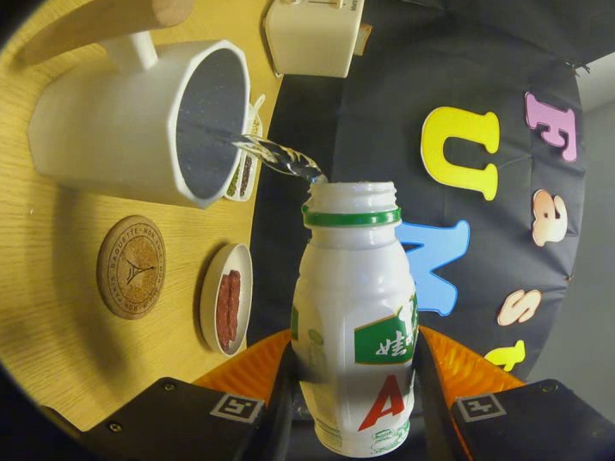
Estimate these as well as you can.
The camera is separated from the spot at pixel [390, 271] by 10.0 centimeters.
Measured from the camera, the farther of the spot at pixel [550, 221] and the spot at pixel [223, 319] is the spot at pixel [550, 221].
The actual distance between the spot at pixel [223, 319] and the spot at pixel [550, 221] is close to 102.9 centimeters.
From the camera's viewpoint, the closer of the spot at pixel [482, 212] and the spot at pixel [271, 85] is the spot at pixel [271, 85].
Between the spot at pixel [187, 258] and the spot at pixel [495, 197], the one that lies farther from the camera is the spot at pixel [495, 197].
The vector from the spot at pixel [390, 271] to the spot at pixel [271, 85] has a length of 63.8 centimeters.
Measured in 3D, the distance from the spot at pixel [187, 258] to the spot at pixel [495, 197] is 82.9 centimeters.
